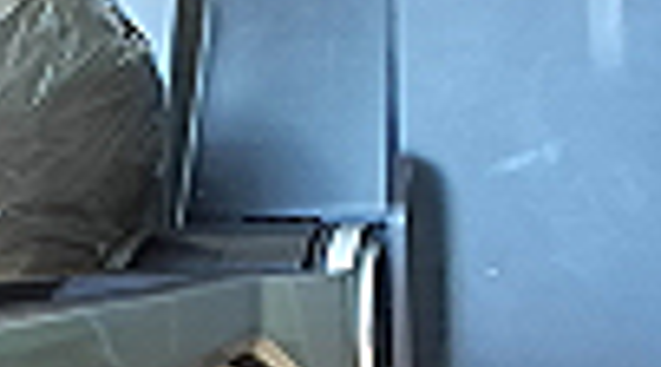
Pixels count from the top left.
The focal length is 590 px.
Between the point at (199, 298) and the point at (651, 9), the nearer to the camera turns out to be the point at (199, 298).
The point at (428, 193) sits 42 cm from the camera.
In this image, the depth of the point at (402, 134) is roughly 44 cm.
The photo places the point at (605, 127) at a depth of 41 cm.
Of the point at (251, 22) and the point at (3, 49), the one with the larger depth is the point at (251, 22).
